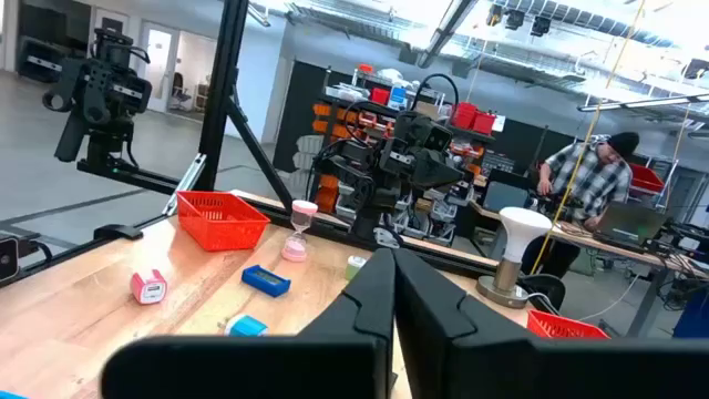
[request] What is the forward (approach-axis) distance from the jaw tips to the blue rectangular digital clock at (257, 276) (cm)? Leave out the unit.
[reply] 33.6
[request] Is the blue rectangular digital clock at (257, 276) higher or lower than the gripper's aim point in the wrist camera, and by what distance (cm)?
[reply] 21.9 down
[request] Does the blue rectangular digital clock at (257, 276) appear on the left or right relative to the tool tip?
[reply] left
